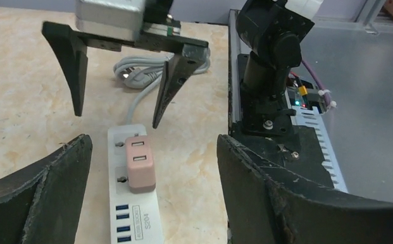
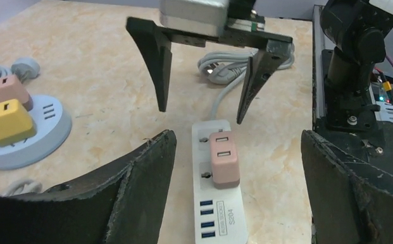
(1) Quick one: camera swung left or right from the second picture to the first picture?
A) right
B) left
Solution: A) right
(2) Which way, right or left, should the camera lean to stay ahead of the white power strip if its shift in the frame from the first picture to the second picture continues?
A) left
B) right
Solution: B) right
